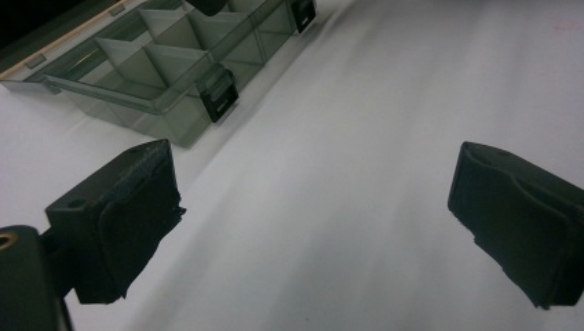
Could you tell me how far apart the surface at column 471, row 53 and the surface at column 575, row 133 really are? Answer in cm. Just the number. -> 8.3
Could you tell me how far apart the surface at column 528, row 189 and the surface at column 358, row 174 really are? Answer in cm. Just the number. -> 9.2
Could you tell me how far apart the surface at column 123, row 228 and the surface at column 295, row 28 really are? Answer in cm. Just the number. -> 23.5
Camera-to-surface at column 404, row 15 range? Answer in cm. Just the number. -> 24.9
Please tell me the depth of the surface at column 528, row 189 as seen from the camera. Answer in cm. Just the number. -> 6.6
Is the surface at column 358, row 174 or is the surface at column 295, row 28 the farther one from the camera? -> surface at column 295, row 28
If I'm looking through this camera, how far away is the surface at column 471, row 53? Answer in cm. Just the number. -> 20.1
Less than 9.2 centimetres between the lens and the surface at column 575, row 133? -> nope
